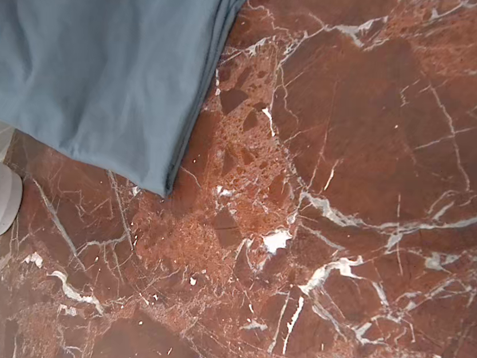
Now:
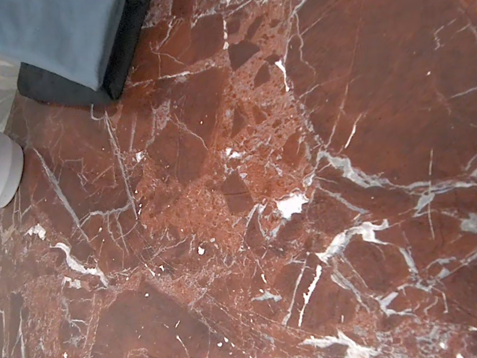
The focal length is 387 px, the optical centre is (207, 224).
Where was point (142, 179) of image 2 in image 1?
[138, 212]
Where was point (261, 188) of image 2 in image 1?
[249, 224]
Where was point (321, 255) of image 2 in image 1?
[303, 288]
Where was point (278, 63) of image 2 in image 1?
[265, 110]
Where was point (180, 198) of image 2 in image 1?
[174, 231]
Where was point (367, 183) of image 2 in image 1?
[344, 222]
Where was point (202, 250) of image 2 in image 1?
[194, 281]
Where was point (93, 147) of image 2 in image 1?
[91, 180]
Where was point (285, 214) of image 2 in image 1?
[271, 249]
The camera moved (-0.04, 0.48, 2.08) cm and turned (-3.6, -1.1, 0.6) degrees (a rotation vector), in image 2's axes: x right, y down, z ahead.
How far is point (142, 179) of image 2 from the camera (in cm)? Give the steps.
Match in image 1: (138, 212)
Lens distortion: small
With the camera's turn undone = (138, 212) rotated by (3.6, 1.1, -0.6) degrees = (145, 188)
Parallax in y = 188 - 179 = 9 px, too small to triangulate
Estimated depth ≈ 35.4 cm
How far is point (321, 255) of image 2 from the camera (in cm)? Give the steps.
Match in image 1: (303, 288)
Lens distortion: small
With the camera's turn undone = (303, 288) rotated by (3.6, 1.1, -0.6) degrees = (311, 262)
Parallax in x = 311 - 321 = -10 px
Pixels from centre = 311 - 207 = 104 px
Depth = (focal length × move right - pixels from centre × move ahead) / parallax = (387 × (-0.04) - 104 × 2.08) / (-10) = (-15.48 - 216.32) / (-10) = -231.8 / (-10) = 23.2 cm
